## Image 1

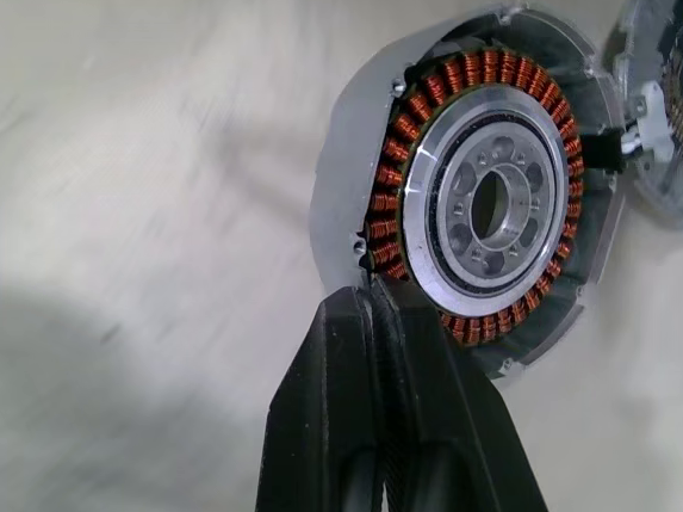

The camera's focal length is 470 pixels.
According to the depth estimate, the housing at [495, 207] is 12.7 cm from the camera.
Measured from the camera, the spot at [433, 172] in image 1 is 11.3 cm away.
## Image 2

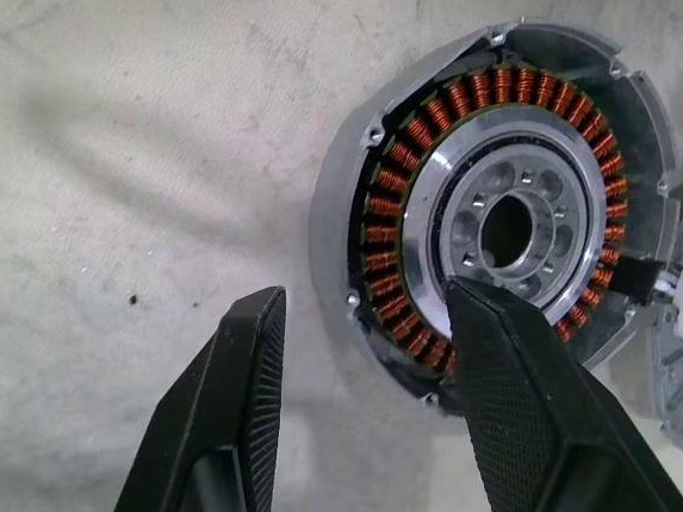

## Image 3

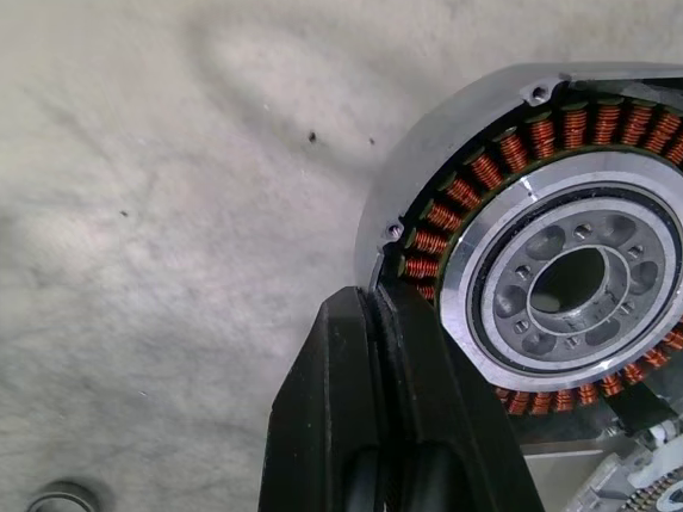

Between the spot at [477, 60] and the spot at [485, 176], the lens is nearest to the spot at [485, 176].
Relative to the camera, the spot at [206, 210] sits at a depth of 12.4 cm.
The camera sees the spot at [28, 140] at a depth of 11.3 cm.
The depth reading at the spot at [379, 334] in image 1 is 7.8 cm.
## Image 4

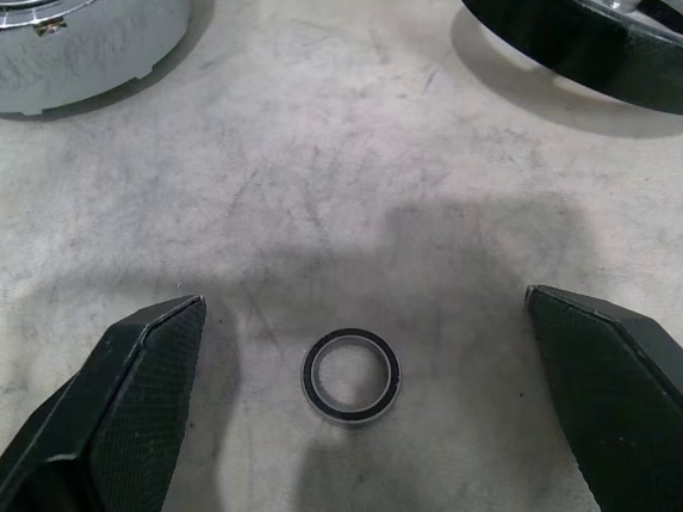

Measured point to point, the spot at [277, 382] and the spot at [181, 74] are 10.1 cm apart.
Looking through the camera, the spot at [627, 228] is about 11.2 cm away.
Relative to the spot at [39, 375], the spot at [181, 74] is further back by 4.8 cm.
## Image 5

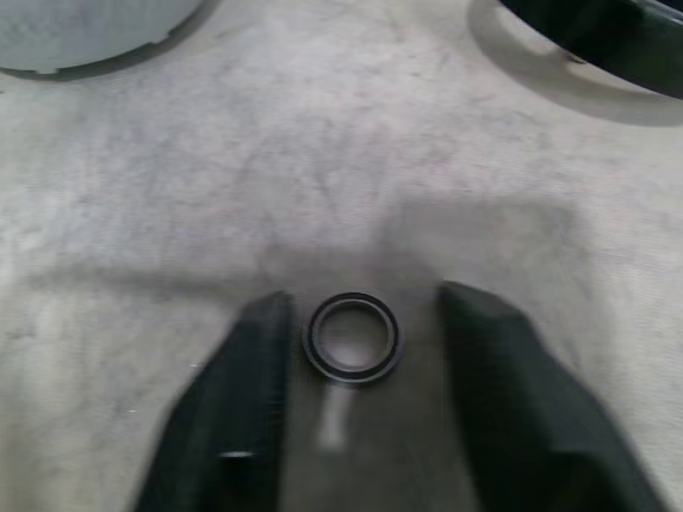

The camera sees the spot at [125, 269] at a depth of 10.3 cm.
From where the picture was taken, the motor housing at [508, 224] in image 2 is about 13.0 cm away.
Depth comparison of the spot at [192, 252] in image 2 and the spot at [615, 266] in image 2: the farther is the spot at [615, 266] in image 2.
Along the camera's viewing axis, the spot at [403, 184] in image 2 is 10.9 cm out.
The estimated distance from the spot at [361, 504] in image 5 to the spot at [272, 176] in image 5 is 7.6 cm.
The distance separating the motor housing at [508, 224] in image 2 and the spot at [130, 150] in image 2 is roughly 9.6 cm.
